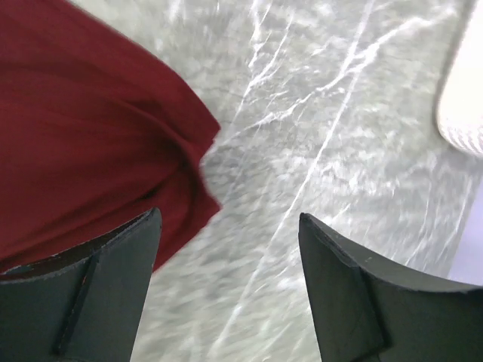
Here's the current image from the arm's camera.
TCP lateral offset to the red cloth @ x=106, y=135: Left by 68 mm.
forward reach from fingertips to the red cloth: 40 mm.
